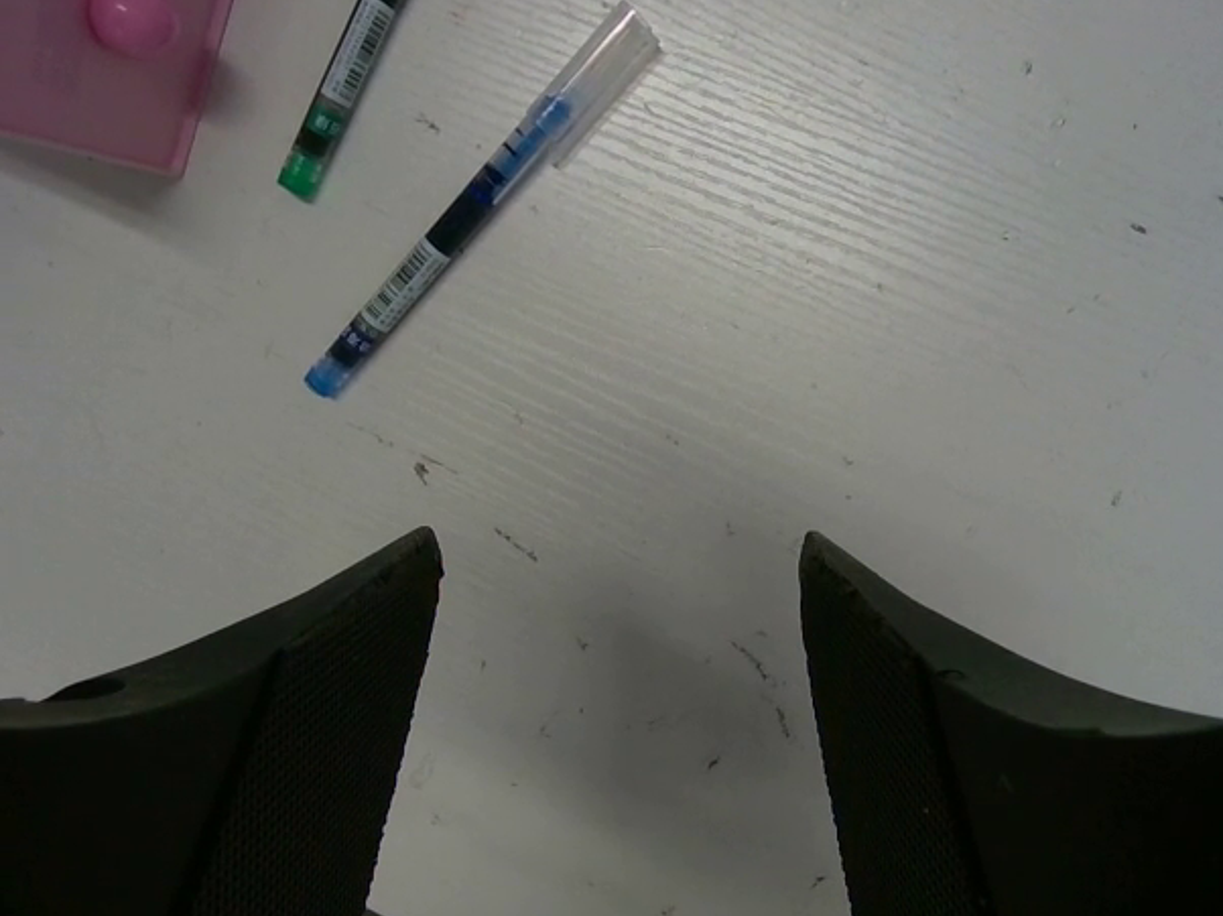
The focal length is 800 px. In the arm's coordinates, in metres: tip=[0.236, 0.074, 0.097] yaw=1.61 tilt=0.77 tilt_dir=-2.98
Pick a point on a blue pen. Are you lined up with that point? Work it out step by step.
Blue pen: at (620, 49)
Where the gripper would land, going straight down: (665, 477)
Error right in the picture ≈ -0.012 m
Error up in the picture ≈ 0.120 m
Picture right, in the arm's axes = (cos(yaw), sin(yaw)) = (cos(1.61), sin(1.61)) = (-0.039, 0.999)
Picture up, in the arm's axes = (-sin(yaw), cos(yaw)) = (-0.999, -0.039)
Move = error right * picture right + error up * picture up = -0.012 * (-0.039, 0.999) + 0.120 * (-0.999, -0.039) = (-0.119, -0.017) m
Goal = tip + move = (0.236, 0.074) + (-0.119, -0.017) = (0.117, 0.057) m
Length of the move = sqrt((-0.119)^2 + (-0.017)^2) = 0.120 m
Lined up (within 0.02 m)? 0.120 >= 0.02, so no
